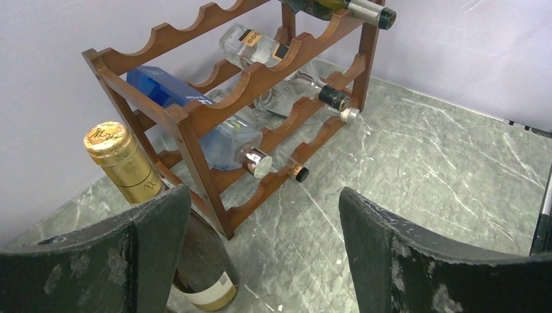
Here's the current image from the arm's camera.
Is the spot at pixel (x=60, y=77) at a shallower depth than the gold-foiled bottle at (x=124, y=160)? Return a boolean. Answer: false
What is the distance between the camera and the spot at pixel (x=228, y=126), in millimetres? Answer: 360 millimetres, roughly.
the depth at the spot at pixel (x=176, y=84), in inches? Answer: That's 17.9 inches.
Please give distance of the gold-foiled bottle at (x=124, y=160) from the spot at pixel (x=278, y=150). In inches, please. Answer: Approximately 14.8 inches.
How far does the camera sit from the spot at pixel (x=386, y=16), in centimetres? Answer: I'd estimate 41.7 centimetres.
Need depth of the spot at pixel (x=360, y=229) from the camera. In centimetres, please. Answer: I'd say 11.1 centimetres.
